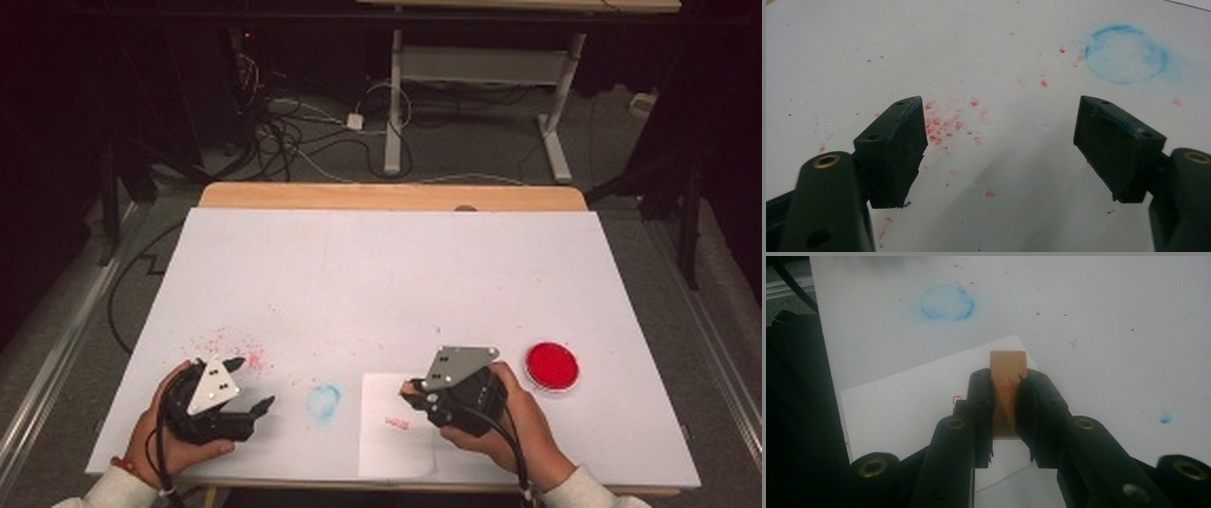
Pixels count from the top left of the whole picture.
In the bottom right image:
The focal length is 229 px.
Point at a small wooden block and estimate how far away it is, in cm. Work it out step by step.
Position in the image: (1007, 384)
Edge pixels: (1009, 351), (1009, 438)
Size in the image = 438 - 351 = 87 px
Actual size ≈ 4.2 cm
Depth = focal length * actual size / size in the image = 229 * 4.2 / 87 = 11.1 cm
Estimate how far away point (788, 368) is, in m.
0.168
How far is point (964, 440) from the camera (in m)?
0.066
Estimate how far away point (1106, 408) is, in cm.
18.0
